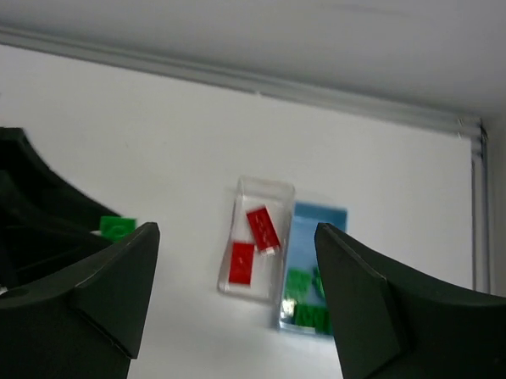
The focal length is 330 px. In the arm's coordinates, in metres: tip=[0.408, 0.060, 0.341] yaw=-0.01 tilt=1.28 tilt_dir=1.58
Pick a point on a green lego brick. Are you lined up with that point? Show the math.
Green lego brick: at (299, 281)
Where the gripper would land, going straight down: (247, 297)
Error right in the picture ≈ 0.073 m
Error up in the picture ≈ 0.021 m
Picture right, in the arm's axes = (cos(yaw), sin(yaw)) = (cos(-0.01), sin(-0.01)) = (1.000, -0.010)
Picture up, in the arm's axes = (-sin(yaw), cos(yaw)) = (0.010, 1.000)
Move = error right × picture right + error up × picture up = 0.073 × (1.000, -0.010) + 0.021 × (0.010, 1.000) = (0.073, 0.020) m
New position = tip + move = (0.408, 0.060) + (0.073, 0.020) = (0.481, 0.080) m
Length of the move = √(0.073² + 0.020²) = 0.076 m
Lined up (within 0.02 m)? 0.076 ≥ 0.02, so no
